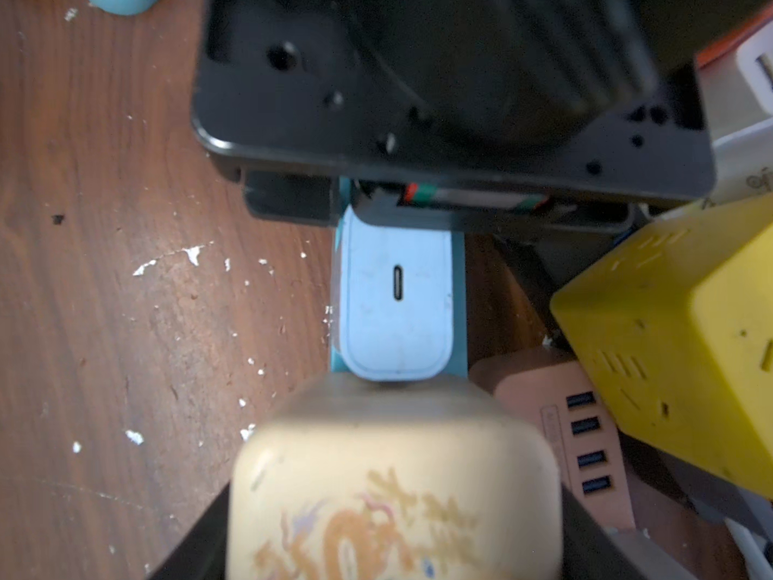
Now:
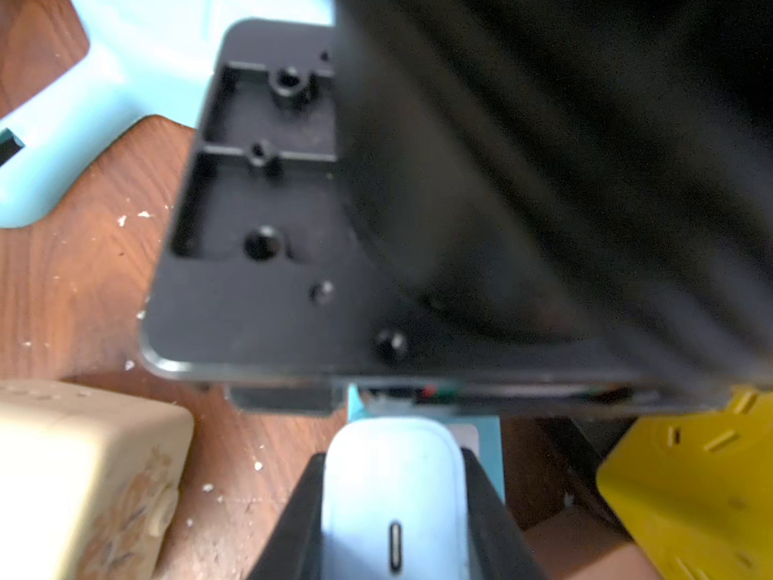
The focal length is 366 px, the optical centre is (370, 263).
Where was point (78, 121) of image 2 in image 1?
out of view
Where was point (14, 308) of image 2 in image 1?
[119, 85]
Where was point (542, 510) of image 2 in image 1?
[523, 343]
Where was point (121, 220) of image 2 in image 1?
hidden
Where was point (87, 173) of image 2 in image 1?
out of view
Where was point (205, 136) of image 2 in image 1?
moved
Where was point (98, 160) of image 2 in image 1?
out of view
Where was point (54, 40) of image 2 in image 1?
out of view
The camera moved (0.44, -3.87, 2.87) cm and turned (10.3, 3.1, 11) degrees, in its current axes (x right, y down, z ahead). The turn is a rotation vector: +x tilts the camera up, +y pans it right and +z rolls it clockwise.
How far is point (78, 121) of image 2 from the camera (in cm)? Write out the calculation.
In image 1: out of view, so can't triangulate
Depth ≈ 15.3 cm
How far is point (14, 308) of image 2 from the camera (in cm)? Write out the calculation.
In image 1: (119, 85)
Lens distortion: small, but non-square pixels can throw off triangulation
Depth ≈ 14.4 cm
